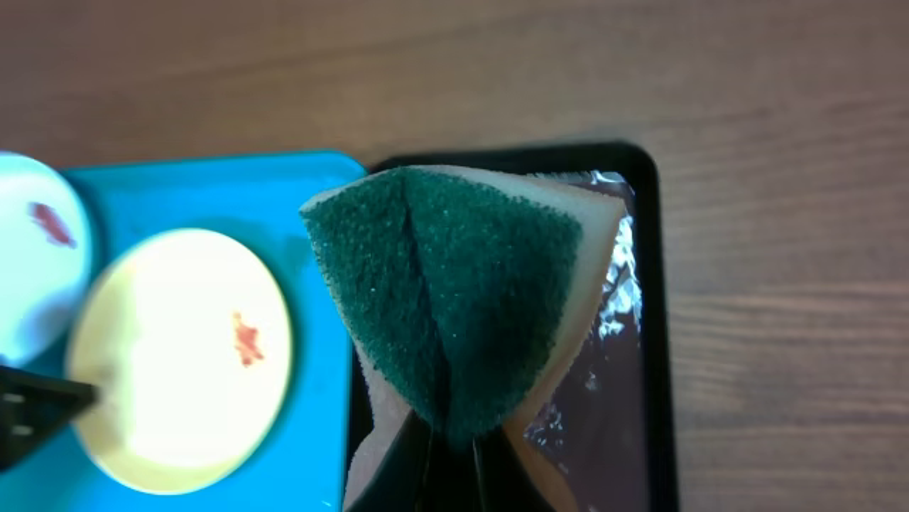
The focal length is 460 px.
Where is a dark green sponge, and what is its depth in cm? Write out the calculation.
Pixel: (446, 255)
Endpoints: (408, 168), (525, 394)
Size in the image = √((525 − 408)² + (394 − 168)²) = 254 px
Real size ≈ 4.7 cm
Distance = focal length × real size ÷ size in the image = 460 × 4.7 ÷ 254 = 8.5 cm
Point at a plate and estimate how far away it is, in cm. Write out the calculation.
Pixel: (181, 339)
Endpoints: (119, 481), (238, 243)
Size in the image = √((238 − 119)² + (481 − 243)²) = 266 px
Real size ≈ 18.8 cm
Distance = focal length × real size ÷ size in the image = 460 × 18.8 ÷ 266 = 32.5 cm
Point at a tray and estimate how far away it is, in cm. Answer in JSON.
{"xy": [237, 196], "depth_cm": 37.3}
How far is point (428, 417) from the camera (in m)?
0.080
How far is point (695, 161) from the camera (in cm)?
30.3
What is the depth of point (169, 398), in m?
0.347
